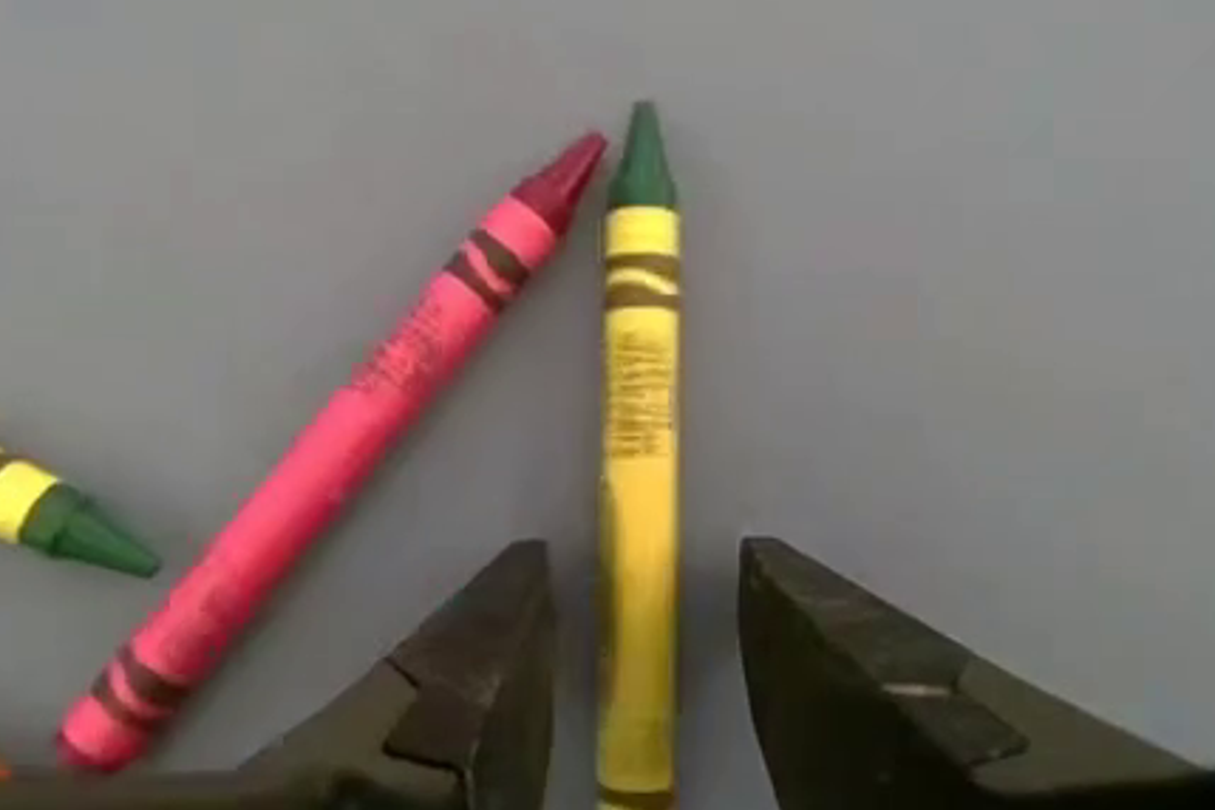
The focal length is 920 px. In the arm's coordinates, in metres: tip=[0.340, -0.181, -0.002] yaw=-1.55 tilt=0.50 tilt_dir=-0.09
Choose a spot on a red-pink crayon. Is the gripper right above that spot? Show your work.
Red-pink crayon: pixel (344, 457)
Where the gripper would land: (641, 596)
Offset right in the image ≈ -0.034 m
Offset up in the image ≈ 0.016 m
Image right, in the arm's axes = (cos(yaw), sin(yaw)) = (cos(-1.55), sin(-1.55)) = (0.021, -1.000)
Image up, in the arm's axes = (-sin(yaw), cos(yaw)) = (1.000, 0.021)
Move = offset right × image right + offset up × image up = -0.034 × (0.021, -1.000) + 0.016 × (1.000, 0.021) = (0.015, 0.034) m
Goal = tip + move = (0.340, -0.181) + (0.015, 0.034) = (0.355, -0.147) m
Length of the move = √(0.015² + 0.034²) = 0.037 m
Lined up (within 0.02 m)? 0.037 ≥ 0.02, so no
